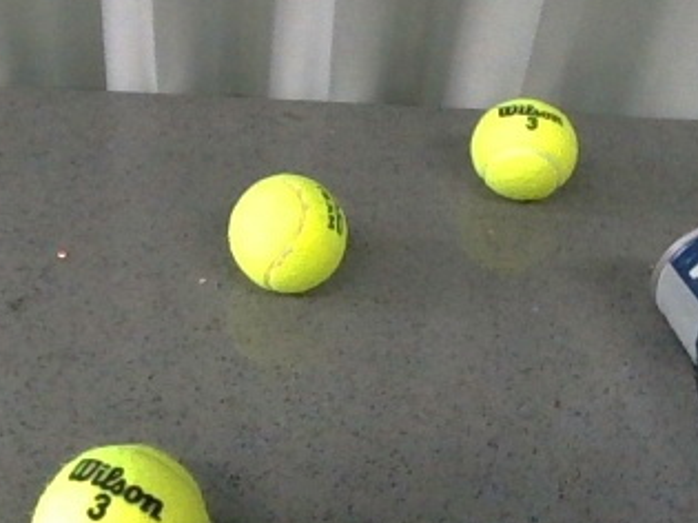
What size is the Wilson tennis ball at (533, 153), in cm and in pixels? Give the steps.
Actual size ≈ 6.7 cm
Opposite edges: (477, 125), (570, 172)
Apparent size = sqrt((570 - 477)^2 + (172 - 125)^2) = 104 px
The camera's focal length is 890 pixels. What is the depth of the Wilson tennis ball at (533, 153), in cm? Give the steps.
Distance = focal length * actual size / apparent size = 890 * 6.7 / 104 = 57.3 cm
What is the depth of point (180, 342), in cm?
47.2
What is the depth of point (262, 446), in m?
0.417
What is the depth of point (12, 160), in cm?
61.6
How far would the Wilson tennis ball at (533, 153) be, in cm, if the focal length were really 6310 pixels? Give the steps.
Distance = focal length * actual size / apparent size = 6310 * 6.7 / 104 = 406.5 cm
